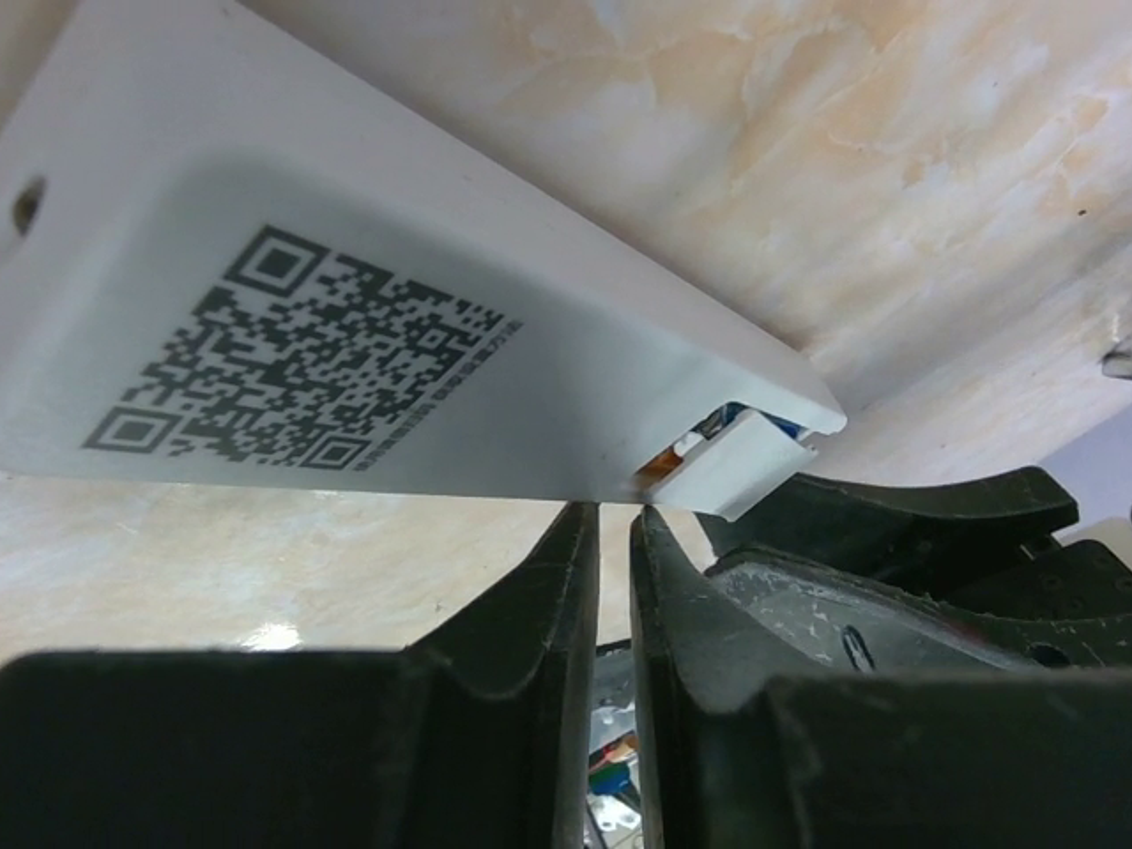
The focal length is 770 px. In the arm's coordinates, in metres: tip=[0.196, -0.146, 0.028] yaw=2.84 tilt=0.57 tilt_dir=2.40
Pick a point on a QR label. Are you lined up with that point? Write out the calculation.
QR label: pixel (322, 349)
Spot straight below the gripper: (562, 447)
Gap right in the picture ≈ -0.029 m
Gap up in the picture ≈ 0.087 m
Picture right, in the arm's axes = (cos(yaw), sin(yaw)) = (cos(2.84), sin(2.84)) = (-0.955, 0.297)
Picture up, in the arm's axes = (-sin(yaw), cos(yaw)) = (-0.297, -0.955)
Move = gap right · picture right + gap up · picture up = -0.029 · (-0.955, 0.297) + 0.087 · (-0.297, -0.955) = (0.002, -0.092) m
Target = tip + move = (0.196, -0.146) + (0.002, -0.092) = (0.198, -0.238) m
Length of the move = √(0.002² + (-0.092)²) = 0.092 m
Lined up (within 0.02 m)? 0.092 ≥ 0.02, so no
